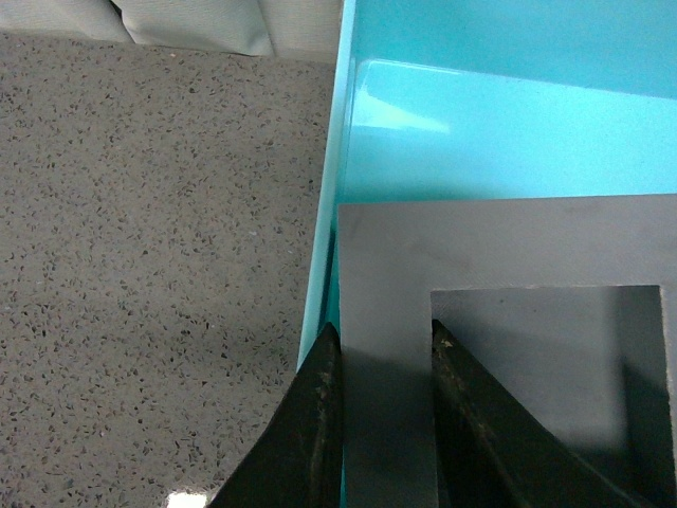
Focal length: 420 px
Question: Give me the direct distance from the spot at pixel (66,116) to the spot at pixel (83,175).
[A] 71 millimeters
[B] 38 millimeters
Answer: B

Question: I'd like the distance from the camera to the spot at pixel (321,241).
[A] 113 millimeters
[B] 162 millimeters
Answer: A

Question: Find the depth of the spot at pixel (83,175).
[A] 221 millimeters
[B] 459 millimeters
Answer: A

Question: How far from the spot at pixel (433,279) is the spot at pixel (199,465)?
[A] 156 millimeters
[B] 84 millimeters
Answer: A

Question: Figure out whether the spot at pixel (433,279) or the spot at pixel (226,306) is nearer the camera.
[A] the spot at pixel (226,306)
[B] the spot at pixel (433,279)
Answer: B

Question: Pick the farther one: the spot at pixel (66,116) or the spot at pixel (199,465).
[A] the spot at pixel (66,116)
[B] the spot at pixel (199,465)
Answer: A

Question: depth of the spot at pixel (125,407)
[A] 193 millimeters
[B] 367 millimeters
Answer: A

